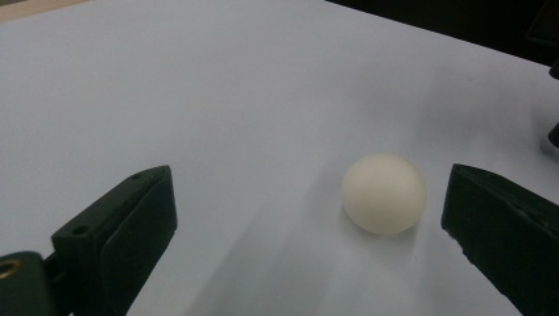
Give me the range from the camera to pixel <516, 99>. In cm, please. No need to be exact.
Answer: 26
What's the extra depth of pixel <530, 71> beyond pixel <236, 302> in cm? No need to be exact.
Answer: 17
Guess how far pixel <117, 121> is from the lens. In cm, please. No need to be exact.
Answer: 19
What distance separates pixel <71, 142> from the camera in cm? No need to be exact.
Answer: 18
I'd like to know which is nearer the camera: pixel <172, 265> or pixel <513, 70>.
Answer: pixel <172, 265>
